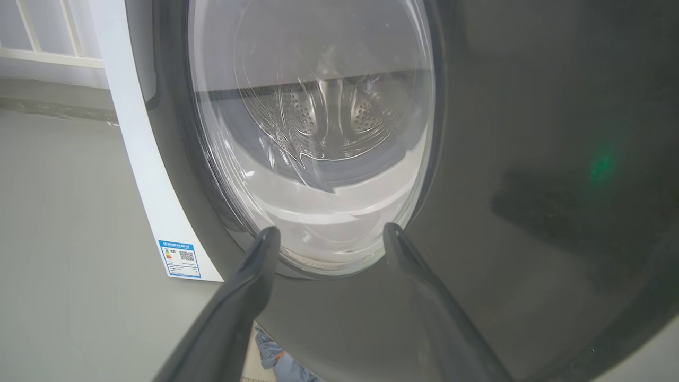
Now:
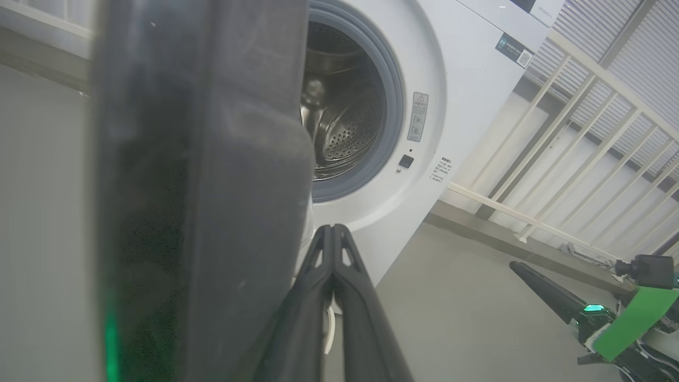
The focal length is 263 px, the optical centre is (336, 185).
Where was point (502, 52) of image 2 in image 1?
out of view
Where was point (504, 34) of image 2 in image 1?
out of view
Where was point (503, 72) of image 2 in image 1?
out of view
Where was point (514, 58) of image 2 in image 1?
out of view
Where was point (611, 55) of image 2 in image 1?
out of view
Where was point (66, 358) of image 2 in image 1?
out of view
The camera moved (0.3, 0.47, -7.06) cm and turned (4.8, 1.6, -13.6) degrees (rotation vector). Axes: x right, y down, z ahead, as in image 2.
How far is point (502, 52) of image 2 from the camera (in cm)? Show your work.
Same point in image 1: out of view, so can't triangulate
Depth: about 37.8 cm
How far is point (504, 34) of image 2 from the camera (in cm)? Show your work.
Same point in image 1: out of view, so can't triangulate
Depth: about 36.7 cm
